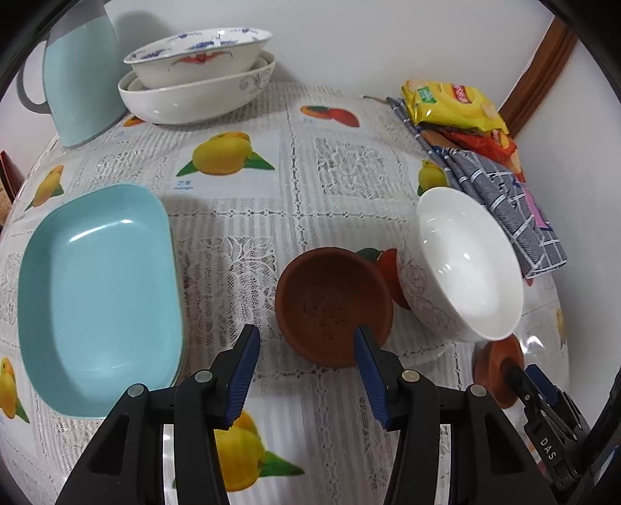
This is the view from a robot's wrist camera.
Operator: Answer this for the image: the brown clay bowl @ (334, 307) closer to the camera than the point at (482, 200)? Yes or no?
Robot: yes
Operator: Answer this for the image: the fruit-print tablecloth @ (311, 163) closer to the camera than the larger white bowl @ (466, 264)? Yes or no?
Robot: no
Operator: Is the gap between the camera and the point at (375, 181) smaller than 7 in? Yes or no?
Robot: no
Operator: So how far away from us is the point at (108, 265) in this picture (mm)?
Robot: 122 mm
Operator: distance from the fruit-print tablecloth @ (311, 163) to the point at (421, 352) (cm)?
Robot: 19.3 cm
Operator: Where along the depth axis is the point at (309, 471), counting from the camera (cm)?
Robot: 11.2 cm
